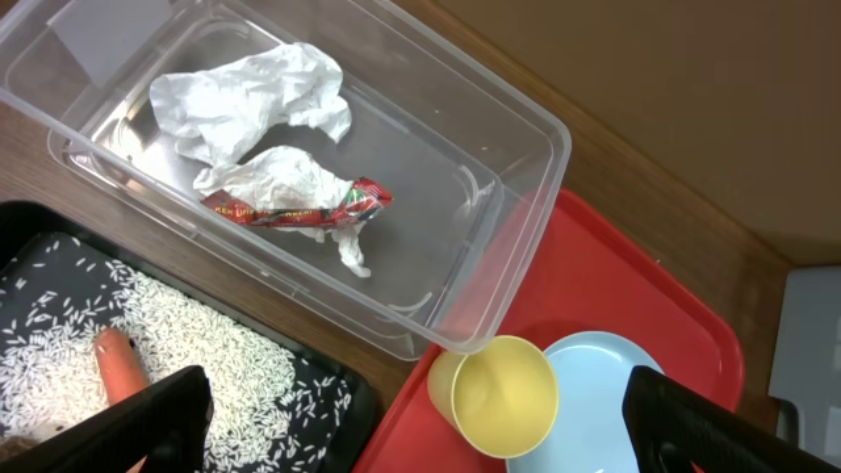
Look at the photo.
(1) Suppose the red wrapper located at (365, 199) is centered in the frame; which way should the camera turn to center the yellow cup located at (494, 396) instead, left or right?
a. right b. left
Solution: a.
(2) If I tell someone standing where the camera is to look right of the red wrapper located at (365, 199) to find the yellow cup located at (494, 396), is that correct advice?
a. yes b. no
Solution: a.
(3) With pixel columns counted from the left edge, is the plate located at (594, 356)'s column minus the centre column negative or positive?
a. negative b. positive
Solution: b.
